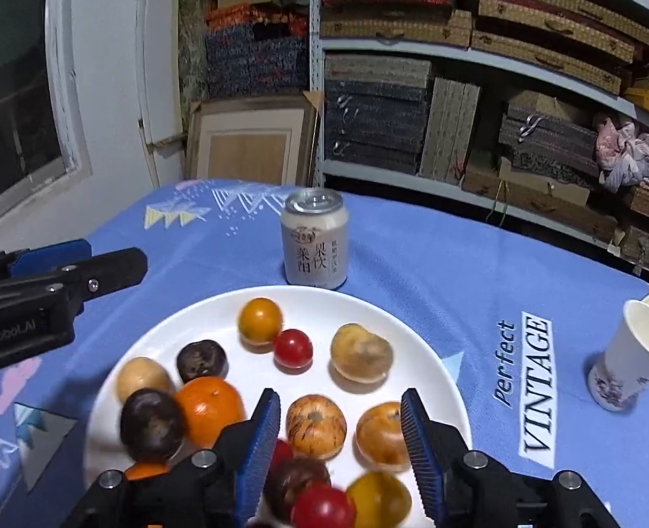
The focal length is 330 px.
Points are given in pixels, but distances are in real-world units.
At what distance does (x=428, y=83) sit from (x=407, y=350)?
43.40 inches

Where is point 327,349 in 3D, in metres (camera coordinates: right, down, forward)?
(0.002, 0.068, 0.259)

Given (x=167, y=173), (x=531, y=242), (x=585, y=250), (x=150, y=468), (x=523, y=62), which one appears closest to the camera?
(x=150, y=468)

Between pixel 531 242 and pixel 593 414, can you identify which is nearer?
pixel 593 414

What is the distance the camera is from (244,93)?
53.41 inches

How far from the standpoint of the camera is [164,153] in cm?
136.4

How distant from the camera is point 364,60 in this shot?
3.464ft

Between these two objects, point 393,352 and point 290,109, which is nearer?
point 393,352

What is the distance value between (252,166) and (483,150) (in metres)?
0.931

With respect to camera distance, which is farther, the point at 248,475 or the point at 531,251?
the point at 531,251

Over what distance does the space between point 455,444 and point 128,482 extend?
0.090m

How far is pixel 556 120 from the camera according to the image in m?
0.840

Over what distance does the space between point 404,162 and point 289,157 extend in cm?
44.0

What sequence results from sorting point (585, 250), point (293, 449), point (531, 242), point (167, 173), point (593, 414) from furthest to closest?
point (167, 173), point (585, 250), point (531, 242), point (593, 414), point (293, 449)

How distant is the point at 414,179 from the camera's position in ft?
3.945

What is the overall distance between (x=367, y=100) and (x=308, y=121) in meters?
0.233

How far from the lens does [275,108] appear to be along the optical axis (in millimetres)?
1197

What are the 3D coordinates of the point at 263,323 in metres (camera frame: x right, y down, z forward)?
(-0.047, 0.045, 0.248)

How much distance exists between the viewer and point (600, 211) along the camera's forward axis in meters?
0.881

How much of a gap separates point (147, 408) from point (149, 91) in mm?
1496

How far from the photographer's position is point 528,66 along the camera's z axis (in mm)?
778

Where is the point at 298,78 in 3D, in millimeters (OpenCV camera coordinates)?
(-116, -784, 1221)

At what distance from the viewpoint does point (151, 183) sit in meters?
1.354
